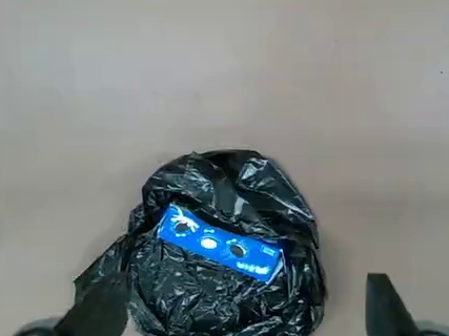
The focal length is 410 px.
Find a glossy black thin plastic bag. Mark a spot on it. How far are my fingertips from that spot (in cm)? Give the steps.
Where the fingertips would meet: at (248, 279), depth ~ 15.6 cm
Glossy black thin plastic bag: at (231, 331), depth ~ 64.9 cm
Ahead = object depth - fingertip depth = 64.9 - 15.6 = 49.3 cm
Right of the fingertips ~ -5.3 cm
Down from the fingertips ~ 24.3 cm
Distance = sqrt(ahead**2 + right**2 + down**2) = sqrt(49.3**2 + (-5.3)**2 + 24.3**2) = 55.2 cm
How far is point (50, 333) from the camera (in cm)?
10.0
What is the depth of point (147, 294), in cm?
65.6
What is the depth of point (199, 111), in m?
0.625
